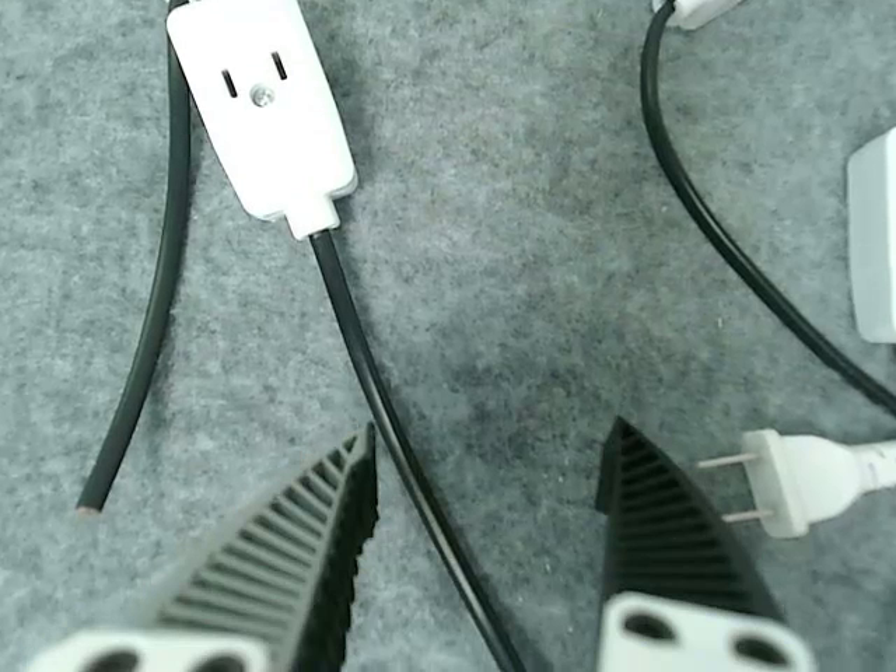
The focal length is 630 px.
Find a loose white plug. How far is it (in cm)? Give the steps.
Pixel: (798, 483)
Edge pixels: (791, 538), (800, 435)
Size in pixels = √((800 - 791)² + (538 - 435)²) = 103 px
Real size ≈ 2.3 cm
Depth = focal length × real size / size in pixels = 630 × 2.3 / 103 = 14.1 cm
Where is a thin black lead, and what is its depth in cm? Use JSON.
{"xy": [366, 380], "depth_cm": 15.3}
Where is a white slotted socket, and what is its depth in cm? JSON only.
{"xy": [268, 114], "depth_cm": 14.5}
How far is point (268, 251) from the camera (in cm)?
16.3
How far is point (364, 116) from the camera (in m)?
0.168
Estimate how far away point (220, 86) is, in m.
0.144
